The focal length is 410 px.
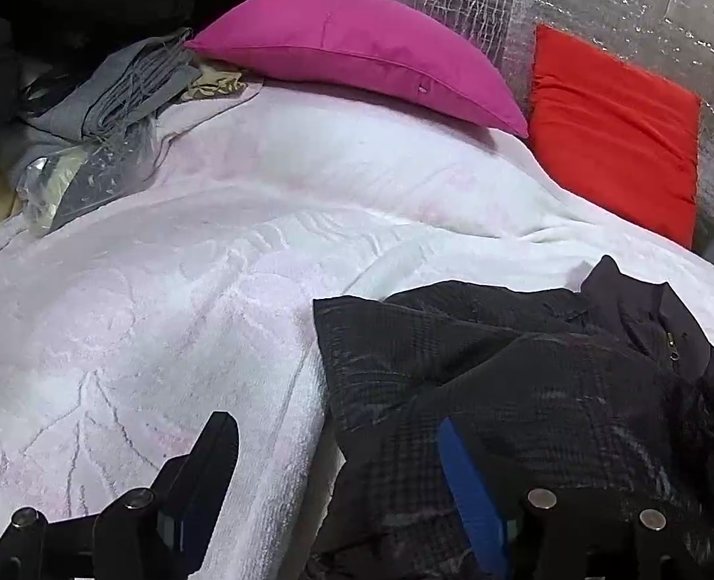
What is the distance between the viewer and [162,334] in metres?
0.241

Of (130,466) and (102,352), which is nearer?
(130,466)

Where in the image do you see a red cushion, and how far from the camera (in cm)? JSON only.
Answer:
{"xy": [612, 126], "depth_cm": 57.8}

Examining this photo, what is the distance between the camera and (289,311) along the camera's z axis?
27.1 cm

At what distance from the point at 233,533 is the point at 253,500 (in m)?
0.019

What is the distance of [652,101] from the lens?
0.567 metres

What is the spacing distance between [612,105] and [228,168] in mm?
668

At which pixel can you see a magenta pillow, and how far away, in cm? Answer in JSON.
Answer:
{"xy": [363, 47], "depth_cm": 37.2}

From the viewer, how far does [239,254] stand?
0.313 metres

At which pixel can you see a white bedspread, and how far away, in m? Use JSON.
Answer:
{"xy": [106, 324], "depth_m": 0.241}

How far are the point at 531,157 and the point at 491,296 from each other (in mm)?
320

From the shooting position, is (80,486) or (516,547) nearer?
(516,547)

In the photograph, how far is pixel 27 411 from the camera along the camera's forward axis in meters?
0.178

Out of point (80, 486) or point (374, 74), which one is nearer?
point (80, 486)

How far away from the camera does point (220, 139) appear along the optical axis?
433 mm

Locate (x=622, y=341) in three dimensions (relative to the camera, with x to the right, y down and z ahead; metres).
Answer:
(0.214, 0.038, 0.273)

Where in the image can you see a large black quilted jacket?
[534,390]

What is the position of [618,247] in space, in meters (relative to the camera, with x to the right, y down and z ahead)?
(0.335, -0.059, 0.438)

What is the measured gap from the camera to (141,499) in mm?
66

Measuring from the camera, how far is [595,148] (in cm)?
57.6

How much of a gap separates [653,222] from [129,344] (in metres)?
0.757
